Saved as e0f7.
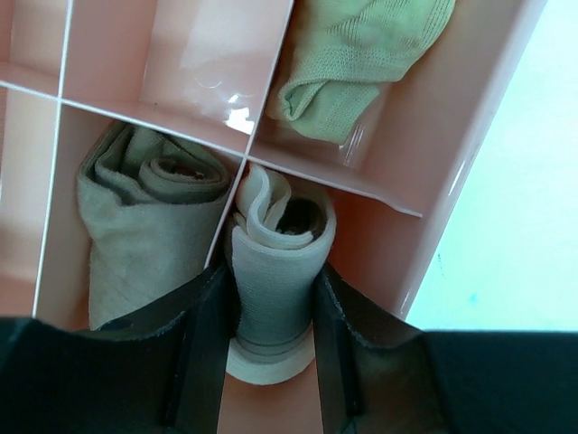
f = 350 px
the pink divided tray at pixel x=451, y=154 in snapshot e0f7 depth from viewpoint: 10.9 cm.
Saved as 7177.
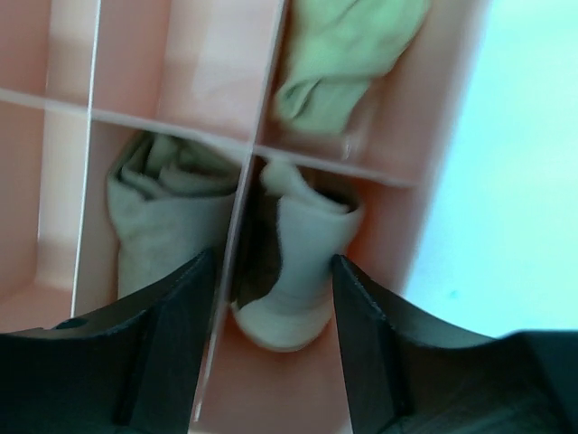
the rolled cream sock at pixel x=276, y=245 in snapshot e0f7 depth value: 11.3 cm.
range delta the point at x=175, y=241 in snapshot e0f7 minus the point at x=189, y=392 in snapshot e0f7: 5.2 cm.
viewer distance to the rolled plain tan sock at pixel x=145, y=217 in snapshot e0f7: 12.7 cm.
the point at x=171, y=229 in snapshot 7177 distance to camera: 14.2 cm.
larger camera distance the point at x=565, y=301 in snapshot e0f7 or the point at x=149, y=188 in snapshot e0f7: The point at x=565, y=301 in snapshot e0f7.
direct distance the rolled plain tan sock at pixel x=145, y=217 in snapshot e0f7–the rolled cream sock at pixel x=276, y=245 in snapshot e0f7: 5.0 cm.
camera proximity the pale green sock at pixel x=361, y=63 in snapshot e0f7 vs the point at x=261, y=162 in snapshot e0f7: The point at x=261, y=162 in snapshot e0f7.
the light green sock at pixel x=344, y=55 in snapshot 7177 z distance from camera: 14.2 cm.
